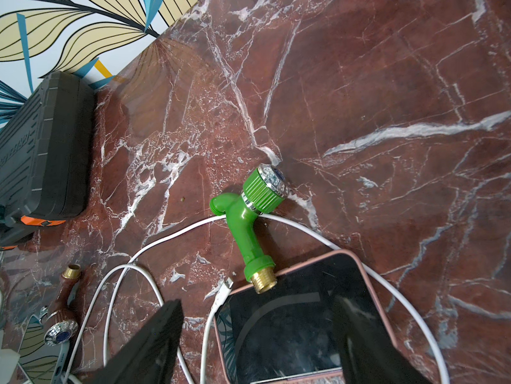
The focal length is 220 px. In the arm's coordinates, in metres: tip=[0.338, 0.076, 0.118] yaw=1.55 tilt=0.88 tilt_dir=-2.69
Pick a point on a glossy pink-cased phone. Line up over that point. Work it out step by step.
Glossy pink-cased phone: pixel (335, 371)
Spot straight below the gripper: (313, 287)
Offset right in the picture ≈ 0.011 m
Offset up in the picture ≈ -0.054 m
Picture right, in the arm's axes = (cos(yaw), sin(yaw)) = (cos(1.55), sin(1.55)) = (0.021, 1.000)
Picture up, in the arm's axes = (-sin(yaw), cos(yaw)) = (-1.000, 0.021)
Move = offset right × picture right + offset up × picture up = 0.011 × (0.021, 1.000) + (-0.054) × (-1.000, 0.021) = (0.054, 0.010) m
Goal = tip + move = (0.338, 0.076) + (0.054, 0.010) = (0.392, 0.086) m
Distance to move = √(0.054² + 0.010²) = 0.055 m
Already lined up (within 0.02 m)? 0.055 ≥ 0.02, so no
